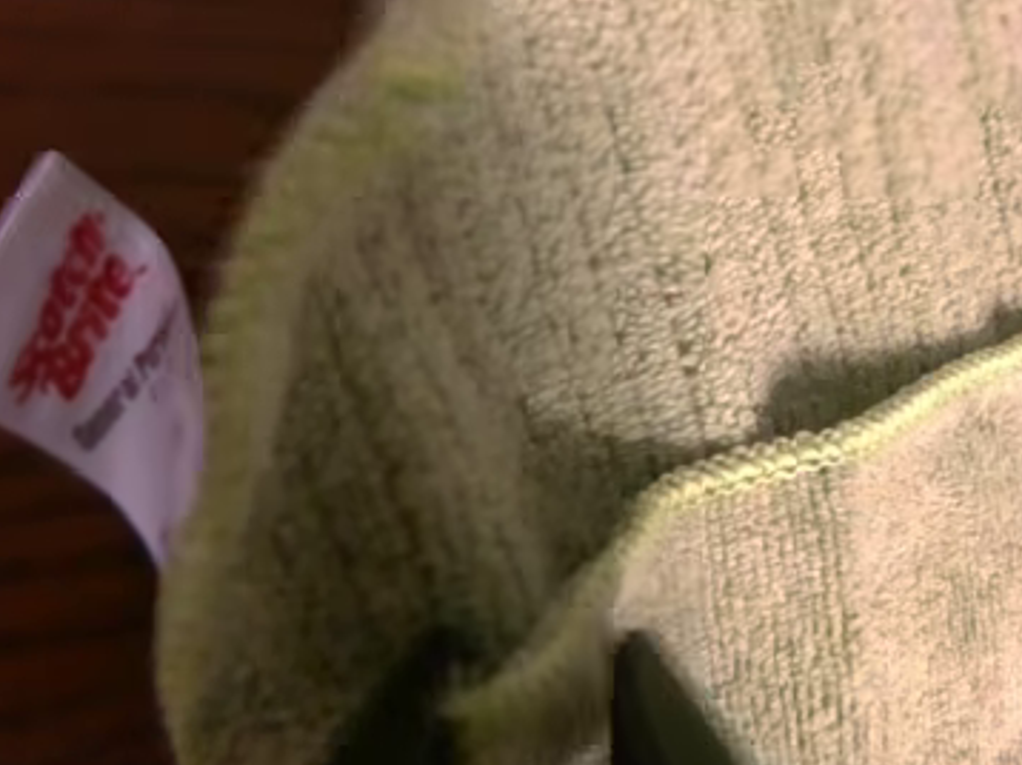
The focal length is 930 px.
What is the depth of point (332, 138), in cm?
9.6
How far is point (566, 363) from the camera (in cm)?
10.9
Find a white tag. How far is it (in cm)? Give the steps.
Location: (64, 346)
Edges: (34, 444), (172, 266)
Size in the image = √((172 - 34)² + (444 - 266)²) = 225 px
Physical size ≈ 2.0 cm
Distance = focal length · physical size / size in the image = 930 · 2.0 / 225 = 8.3 cm
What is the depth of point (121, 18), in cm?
8.6
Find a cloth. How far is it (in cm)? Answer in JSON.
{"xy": [897, 346], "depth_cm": 13.9}
